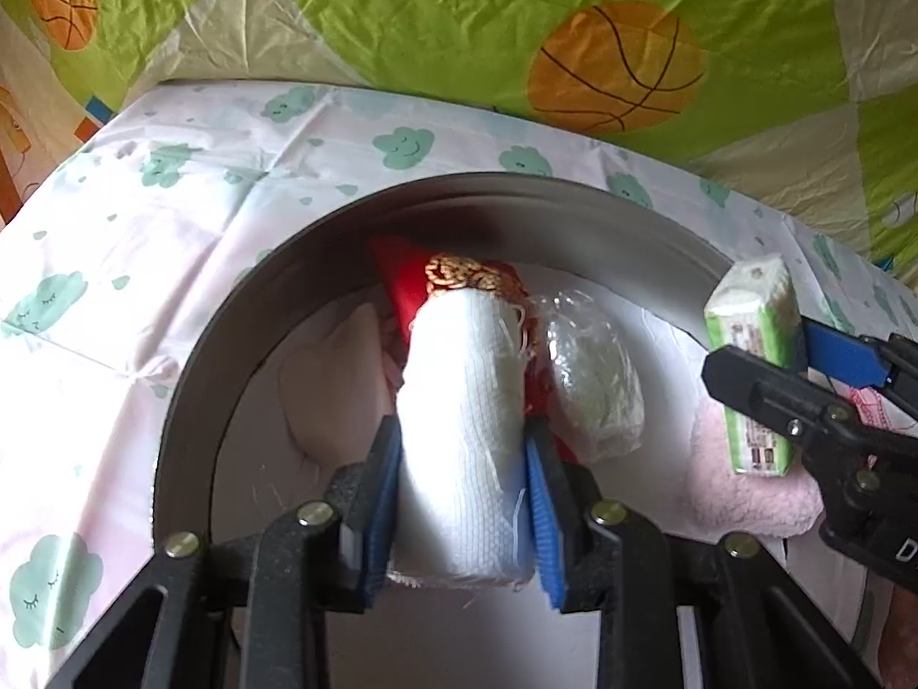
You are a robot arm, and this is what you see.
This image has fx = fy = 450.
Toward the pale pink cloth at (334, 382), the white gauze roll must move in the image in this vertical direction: up.
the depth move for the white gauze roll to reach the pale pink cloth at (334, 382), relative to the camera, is farther
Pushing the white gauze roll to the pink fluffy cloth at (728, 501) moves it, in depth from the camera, farther
